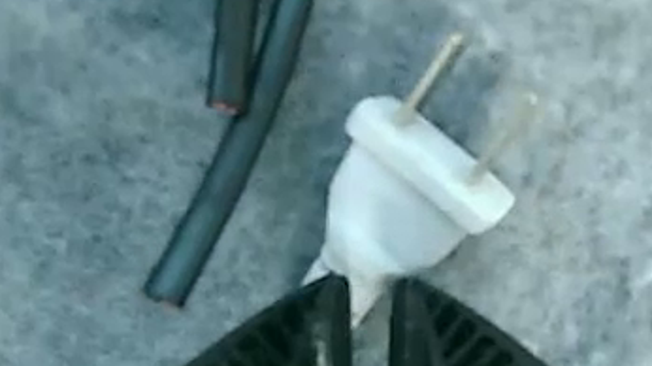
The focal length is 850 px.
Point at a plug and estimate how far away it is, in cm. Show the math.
Position in the image: (411, 195)
Edges: (359, 102), (458, 244)
Size in pixels = sqrt((458 - 359)**2 + (244 - 102)**2) = 173 px
True size ~ 2.8 cm
Depth = focal length * true size / size in pixels = 850 * 2.8 / 173 = 13.8 cm
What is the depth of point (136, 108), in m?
0.155
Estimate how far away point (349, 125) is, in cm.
13.6
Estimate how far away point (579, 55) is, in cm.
13.7
